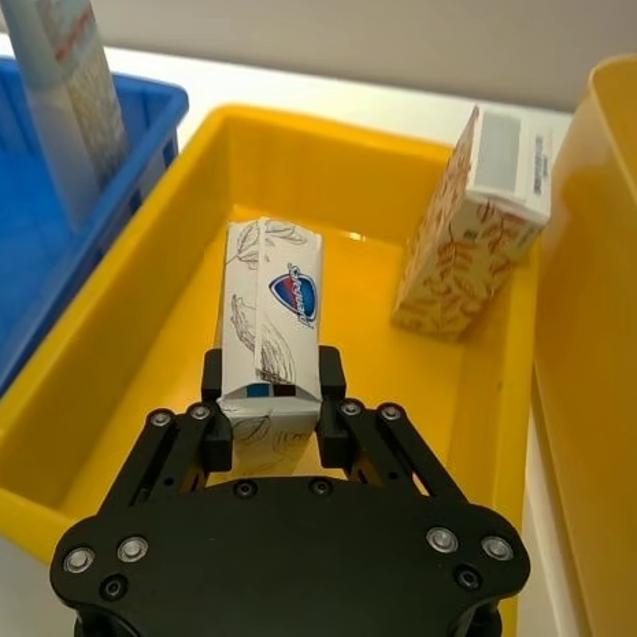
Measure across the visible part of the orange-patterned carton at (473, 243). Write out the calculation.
Physical size: about 10.7 cm
Edges: (432, 335), (528, 123)
Size in the image = sqrt((528 - 432)^2 + (335 - 123)^2) = 233 px
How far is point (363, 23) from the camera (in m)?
0.375
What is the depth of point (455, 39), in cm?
36.6
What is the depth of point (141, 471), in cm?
13.3
